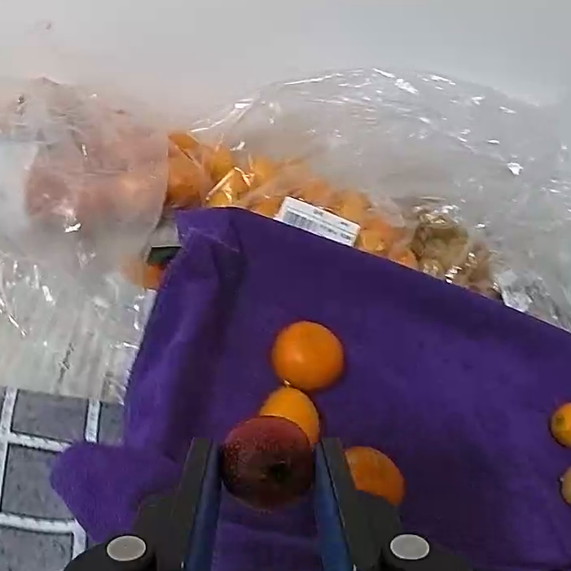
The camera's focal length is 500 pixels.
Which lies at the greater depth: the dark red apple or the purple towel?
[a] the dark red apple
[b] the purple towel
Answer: b
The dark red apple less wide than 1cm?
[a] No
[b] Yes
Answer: a
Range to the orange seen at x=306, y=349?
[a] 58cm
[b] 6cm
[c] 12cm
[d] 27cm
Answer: d
